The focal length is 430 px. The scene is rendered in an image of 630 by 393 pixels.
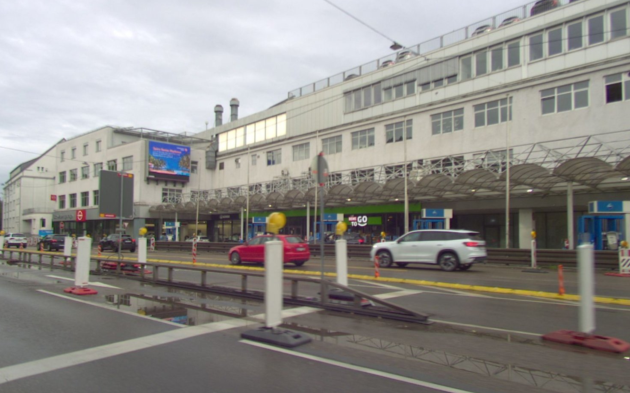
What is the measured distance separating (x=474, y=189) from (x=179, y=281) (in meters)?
19.7

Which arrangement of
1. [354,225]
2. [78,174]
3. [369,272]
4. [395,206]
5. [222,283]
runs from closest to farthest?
[222,283]
[369,272]
[395,206]
[354,225]
[78,174]

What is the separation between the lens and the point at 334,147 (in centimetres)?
4549

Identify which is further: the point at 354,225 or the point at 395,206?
the point at 354,225

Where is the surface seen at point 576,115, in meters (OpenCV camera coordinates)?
(17.11, -5.14, 29.81)

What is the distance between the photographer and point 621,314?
9.19 m

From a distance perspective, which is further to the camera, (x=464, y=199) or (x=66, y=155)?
(x=66, y=155)

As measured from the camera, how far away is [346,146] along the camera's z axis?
4366 cm

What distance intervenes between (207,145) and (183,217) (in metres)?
11.6

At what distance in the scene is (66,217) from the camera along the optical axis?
65.1 meters

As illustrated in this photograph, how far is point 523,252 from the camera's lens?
818 inches

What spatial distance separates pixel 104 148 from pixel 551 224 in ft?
181

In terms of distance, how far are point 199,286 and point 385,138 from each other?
3194 centimetres

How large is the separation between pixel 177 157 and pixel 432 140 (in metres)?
33.9

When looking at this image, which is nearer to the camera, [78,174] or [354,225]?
[354,225]

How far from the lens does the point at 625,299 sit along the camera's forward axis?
30.3ft

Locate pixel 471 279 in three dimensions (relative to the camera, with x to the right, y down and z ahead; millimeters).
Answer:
(4998, 2616, 14045)

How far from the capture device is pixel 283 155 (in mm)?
50399

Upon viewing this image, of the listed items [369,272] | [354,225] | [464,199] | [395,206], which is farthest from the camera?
[354,225]

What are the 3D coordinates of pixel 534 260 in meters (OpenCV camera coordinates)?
(10.05, 2.91, 20.40)

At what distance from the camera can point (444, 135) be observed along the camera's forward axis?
120ft

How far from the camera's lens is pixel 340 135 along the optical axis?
4420 cm

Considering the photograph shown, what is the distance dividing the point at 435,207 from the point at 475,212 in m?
3.05
